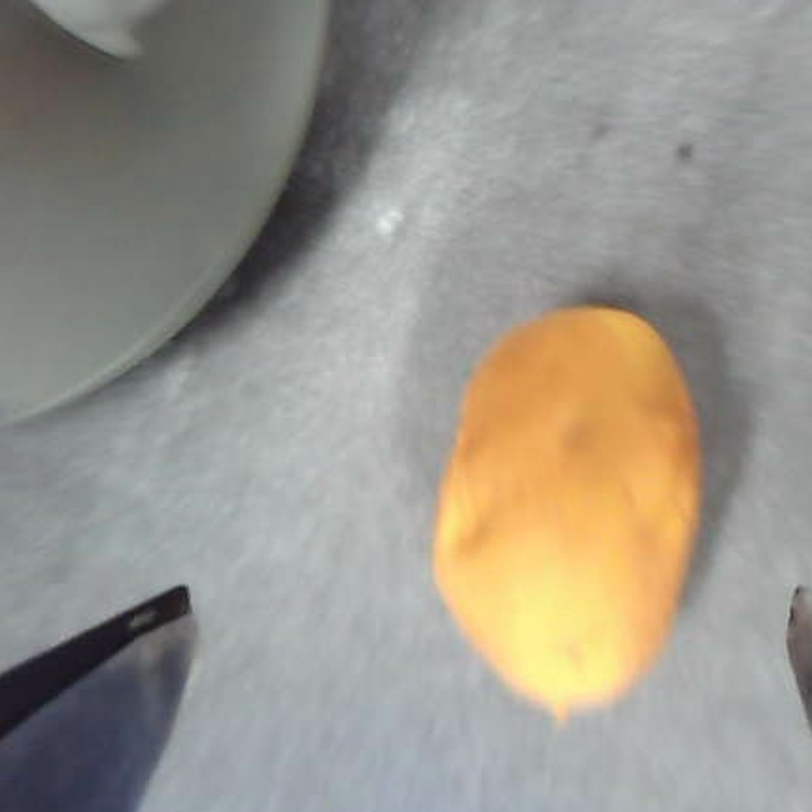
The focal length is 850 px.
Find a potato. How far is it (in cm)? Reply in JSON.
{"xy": [569, 505], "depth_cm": 18.3}
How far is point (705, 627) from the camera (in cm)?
23.1
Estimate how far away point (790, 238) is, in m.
0.229
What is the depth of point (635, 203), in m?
0.238
